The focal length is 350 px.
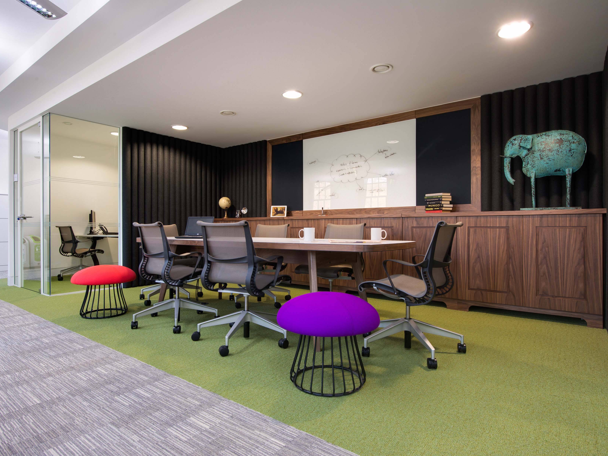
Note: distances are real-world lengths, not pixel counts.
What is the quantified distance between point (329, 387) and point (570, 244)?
286 cm

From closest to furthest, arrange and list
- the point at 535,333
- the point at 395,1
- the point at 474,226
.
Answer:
the point at 395,1 < the point at 535,333 < the point at 474,226

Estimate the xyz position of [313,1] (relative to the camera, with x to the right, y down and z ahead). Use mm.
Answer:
(67, -1597, 2439)

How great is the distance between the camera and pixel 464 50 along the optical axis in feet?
10.2

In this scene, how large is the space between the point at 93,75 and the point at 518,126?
15.7ft

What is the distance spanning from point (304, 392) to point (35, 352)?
6.80 ft

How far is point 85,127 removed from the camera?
5752 millimetres

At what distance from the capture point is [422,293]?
234 cm

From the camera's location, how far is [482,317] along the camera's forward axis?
3.60 metres

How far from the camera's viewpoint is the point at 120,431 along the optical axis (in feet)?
4.93

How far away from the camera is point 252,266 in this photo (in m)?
2.58

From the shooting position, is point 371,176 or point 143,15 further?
point 371,176

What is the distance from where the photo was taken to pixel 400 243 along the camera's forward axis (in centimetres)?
278

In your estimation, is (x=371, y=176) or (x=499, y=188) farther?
(x=371, y=176)

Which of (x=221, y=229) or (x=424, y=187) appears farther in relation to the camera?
(x=424, y=187)

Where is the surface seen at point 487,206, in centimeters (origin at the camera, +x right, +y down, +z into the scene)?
(219, -26, 416)

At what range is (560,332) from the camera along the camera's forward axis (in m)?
3.03

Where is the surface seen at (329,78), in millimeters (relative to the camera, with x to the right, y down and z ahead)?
(269, -1595, 3702)

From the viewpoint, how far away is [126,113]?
15.7 feet

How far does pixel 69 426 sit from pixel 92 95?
3.89 metres

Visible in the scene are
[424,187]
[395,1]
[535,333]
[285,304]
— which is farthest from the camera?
[424,187]

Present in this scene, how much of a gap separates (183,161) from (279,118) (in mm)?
2211

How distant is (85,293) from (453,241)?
14.0 feet
